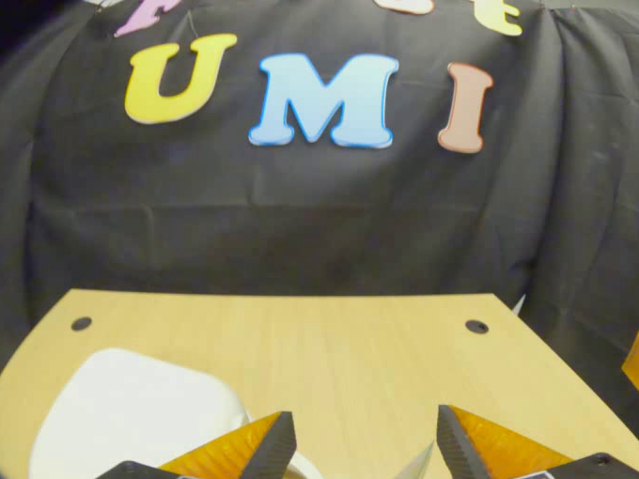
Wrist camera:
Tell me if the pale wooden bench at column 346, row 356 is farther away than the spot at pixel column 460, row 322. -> no
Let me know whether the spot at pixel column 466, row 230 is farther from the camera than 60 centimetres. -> yes
